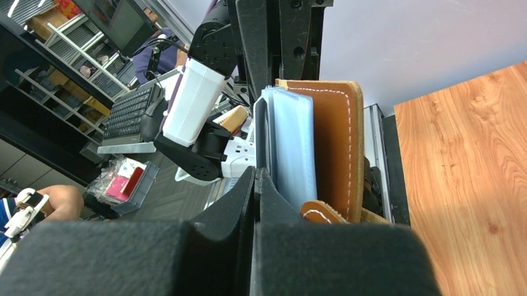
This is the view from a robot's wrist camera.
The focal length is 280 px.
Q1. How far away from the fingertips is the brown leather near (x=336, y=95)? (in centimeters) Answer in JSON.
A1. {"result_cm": 5.7}

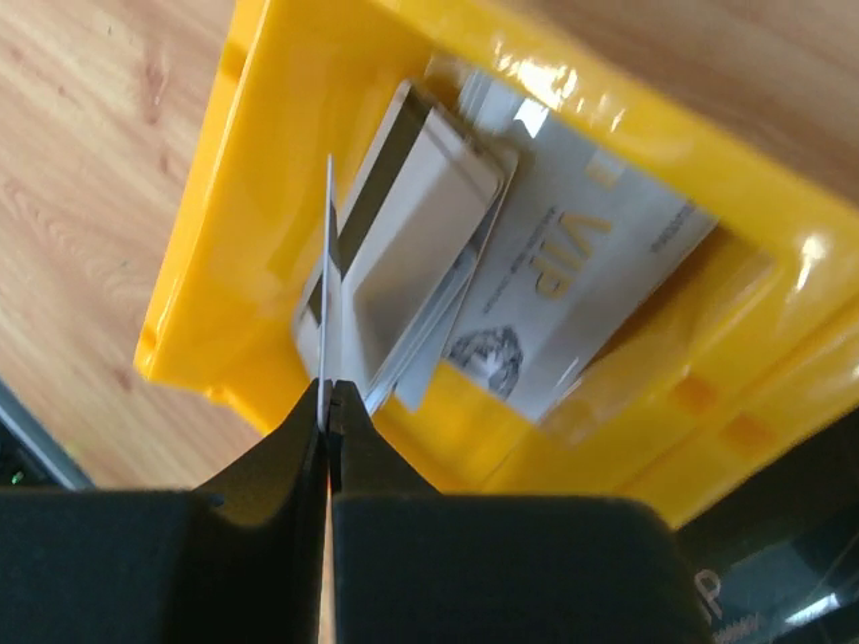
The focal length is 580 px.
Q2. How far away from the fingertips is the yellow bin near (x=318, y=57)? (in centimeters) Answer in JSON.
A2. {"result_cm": 8.1}

